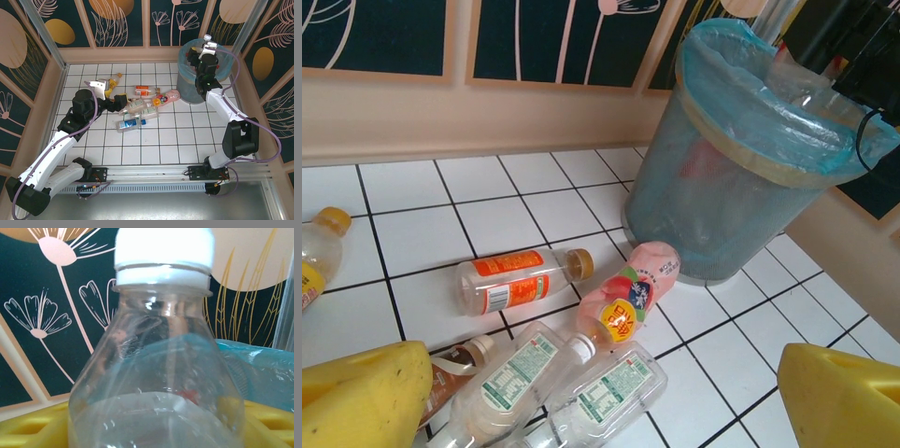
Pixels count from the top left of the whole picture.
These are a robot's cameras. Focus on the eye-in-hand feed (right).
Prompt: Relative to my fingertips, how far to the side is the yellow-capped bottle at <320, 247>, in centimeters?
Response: 26.7 centimeters left

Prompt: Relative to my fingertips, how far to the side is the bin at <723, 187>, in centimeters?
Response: 13.8 centimeters right

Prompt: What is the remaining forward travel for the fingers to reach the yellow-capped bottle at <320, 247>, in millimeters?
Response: approximately 232 millimeters

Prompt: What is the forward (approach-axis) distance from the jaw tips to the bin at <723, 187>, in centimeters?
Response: approximately 33.1 centimeters

